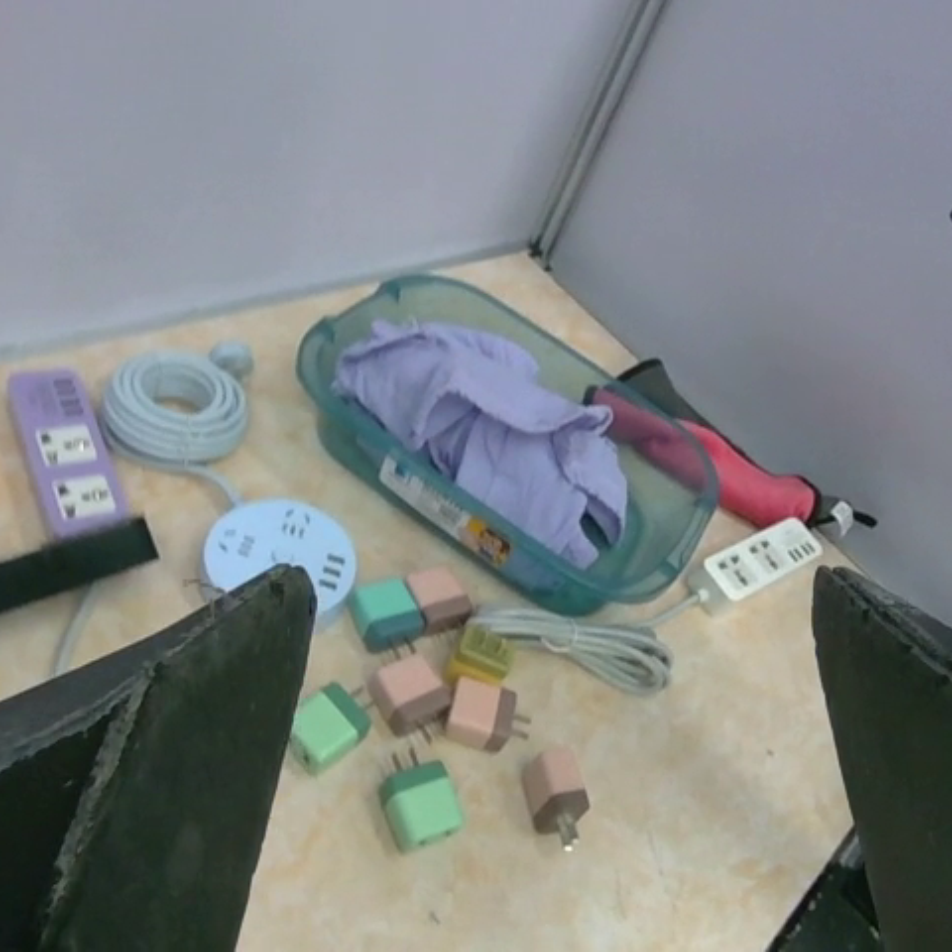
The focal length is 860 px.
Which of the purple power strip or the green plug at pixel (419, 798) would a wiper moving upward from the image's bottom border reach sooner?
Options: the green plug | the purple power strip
the green plug
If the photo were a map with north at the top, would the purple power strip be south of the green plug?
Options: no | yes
no
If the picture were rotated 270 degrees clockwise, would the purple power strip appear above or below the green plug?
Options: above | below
below
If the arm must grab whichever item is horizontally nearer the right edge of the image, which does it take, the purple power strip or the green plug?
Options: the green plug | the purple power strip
the green plug
